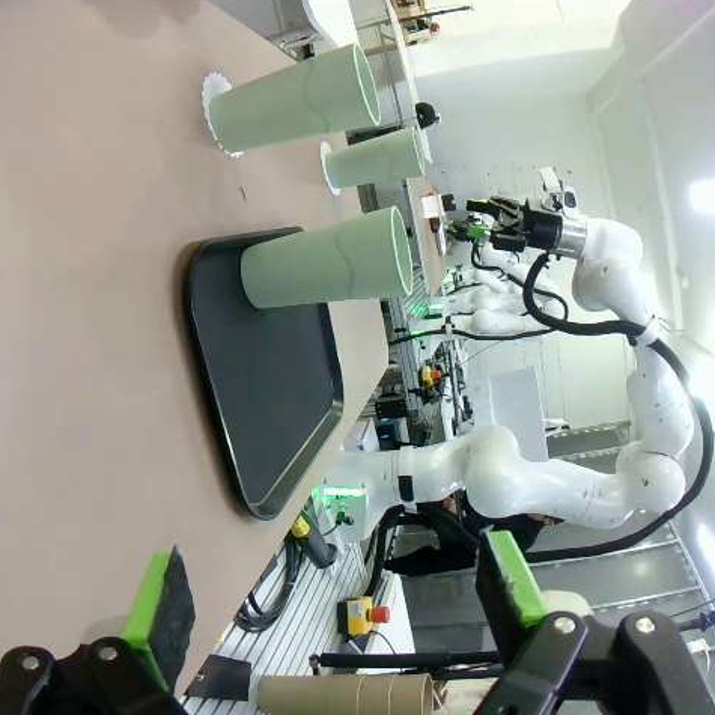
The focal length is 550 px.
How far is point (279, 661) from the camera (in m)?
0.776
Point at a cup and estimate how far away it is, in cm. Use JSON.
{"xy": [355, 256], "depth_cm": 48.4}
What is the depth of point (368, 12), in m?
3.500
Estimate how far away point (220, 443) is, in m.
0.455
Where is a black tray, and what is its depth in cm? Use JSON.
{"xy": [270, 368], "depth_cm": 56.9}
